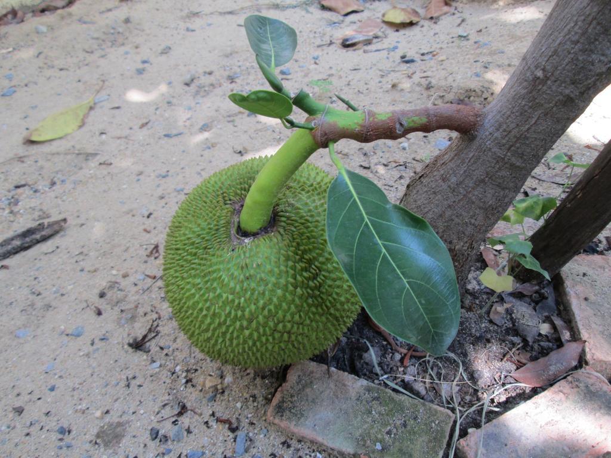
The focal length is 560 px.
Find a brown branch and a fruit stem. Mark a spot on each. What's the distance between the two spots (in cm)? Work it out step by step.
Brown branch: at (392, 123), depth ~ 49.3 cm
Fruit stem: at (275, 180), depth ~ 54.5 cm
Gap across the image ~ 11.6 cm
Depth gap = 54.5 - 49.3 = 5.2 cm
Total distance = sqrt(gap across the image**2 + depth gap**2) = sqrt(11.6**2 + 5.2**2) = 12.7 cm
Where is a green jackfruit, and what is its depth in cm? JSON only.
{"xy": [256, 273], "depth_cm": 55.5}
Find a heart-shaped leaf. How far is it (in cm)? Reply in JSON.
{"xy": [392, 262], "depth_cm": 46.7}
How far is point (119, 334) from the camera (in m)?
0.774
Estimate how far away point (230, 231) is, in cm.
60.3
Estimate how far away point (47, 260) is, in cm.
91.1
